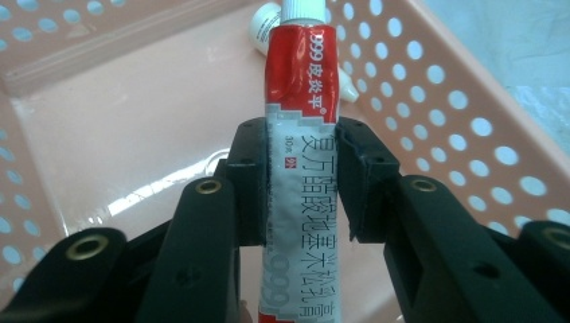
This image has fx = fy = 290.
more distant: the tube located at x=303, y=144 or the spot at pixel x=32, y=112: spot at pixel x=32, y=112
front-most of the spot at pixel x=187, y=111, the spot at pixel x=502, y=96: spot at pixel x=502, y=96
farther from camera (the spot at pixel x=421, y=163 vs the spot at pixel x=321, y=190): spot at pixel x=421, y=163
line length the spot at pixel x=32, y=112 to the tube located at x=303, y=144 (cm): 18.7
camera-to-spot at pixel x=291, y=76 distance (cm): 9.1
